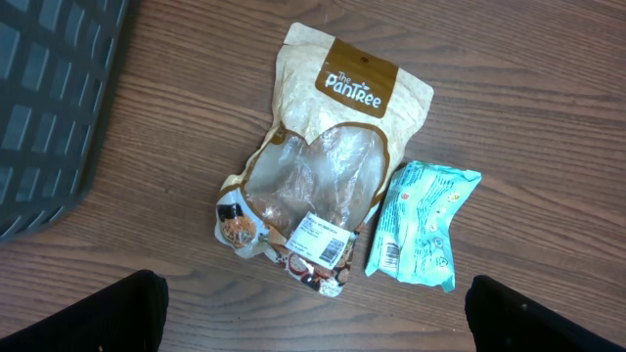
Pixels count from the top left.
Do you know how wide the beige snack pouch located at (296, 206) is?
118 millimeters
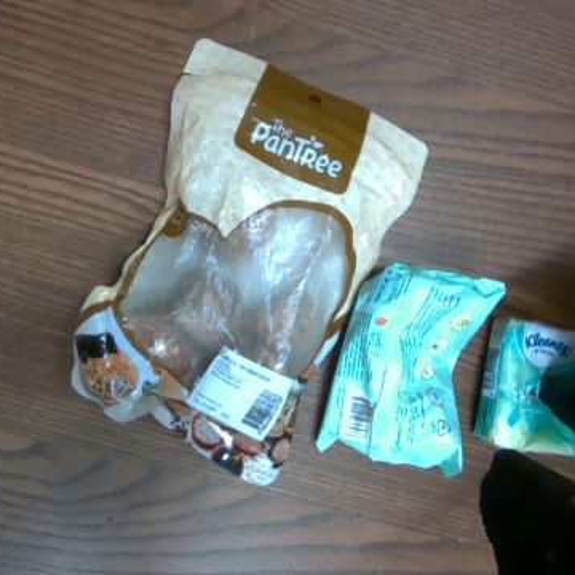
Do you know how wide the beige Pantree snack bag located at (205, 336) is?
119 millimeters
